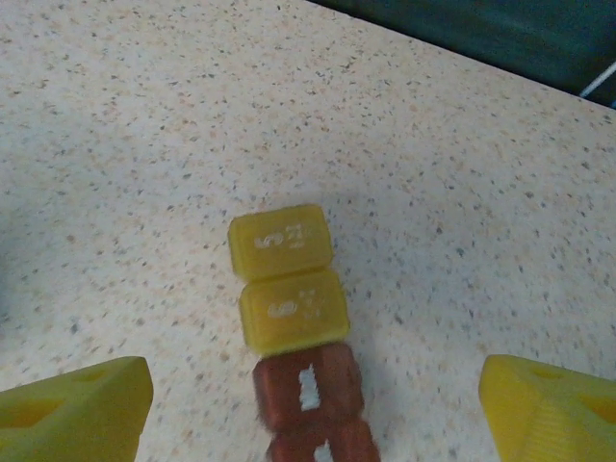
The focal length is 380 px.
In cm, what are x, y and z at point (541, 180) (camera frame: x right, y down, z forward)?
(12.5, -2.9, 20.1)

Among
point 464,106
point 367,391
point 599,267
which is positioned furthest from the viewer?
point 464,106

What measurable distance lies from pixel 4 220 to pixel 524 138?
0.270 m

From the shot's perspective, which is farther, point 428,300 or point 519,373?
point 428,300

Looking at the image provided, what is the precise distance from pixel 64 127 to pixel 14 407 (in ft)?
0.549

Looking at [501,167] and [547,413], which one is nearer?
[547,413]

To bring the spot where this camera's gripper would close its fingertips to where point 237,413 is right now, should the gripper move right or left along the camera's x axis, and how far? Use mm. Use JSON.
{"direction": "left", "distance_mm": 32}

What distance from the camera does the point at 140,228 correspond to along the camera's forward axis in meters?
0.180

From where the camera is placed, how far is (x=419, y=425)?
0.532ft

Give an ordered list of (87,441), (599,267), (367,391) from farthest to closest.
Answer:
(599,267) > (367,391) > (87,441)

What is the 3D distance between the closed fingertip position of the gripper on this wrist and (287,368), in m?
0.054

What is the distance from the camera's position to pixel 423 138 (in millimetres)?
204

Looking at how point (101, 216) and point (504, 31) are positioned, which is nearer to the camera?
point (101, 216)

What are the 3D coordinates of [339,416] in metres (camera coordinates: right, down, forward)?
(0.011, 0.068, 0.140)

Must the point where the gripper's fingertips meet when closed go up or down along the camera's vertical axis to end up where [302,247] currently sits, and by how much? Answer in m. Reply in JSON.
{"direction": "up", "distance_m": 0.029}

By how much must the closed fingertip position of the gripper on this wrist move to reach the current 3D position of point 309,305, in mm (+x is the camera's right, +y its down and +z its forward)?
(-1, -7, 57)

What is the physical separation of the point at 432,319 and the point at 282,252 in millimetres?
78

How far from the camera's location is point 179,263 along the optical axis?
0.579 feet

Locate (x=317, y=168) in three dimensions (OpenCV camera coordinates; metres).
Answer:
(0.004, -0.034, 0.195)

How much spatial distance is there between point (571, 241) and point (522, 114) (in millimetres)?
76

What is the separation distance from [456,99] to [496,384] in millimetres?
173

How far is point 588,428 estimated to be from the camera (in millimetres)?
59

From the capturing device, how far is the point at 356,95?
209mm

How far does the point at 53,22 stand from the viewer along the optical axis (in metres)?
0.211

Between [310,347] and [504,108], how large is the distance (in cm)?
17.4

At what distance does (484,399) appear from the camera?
0.302 feet

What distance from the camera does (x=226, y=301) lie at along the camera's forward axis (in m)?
0.173
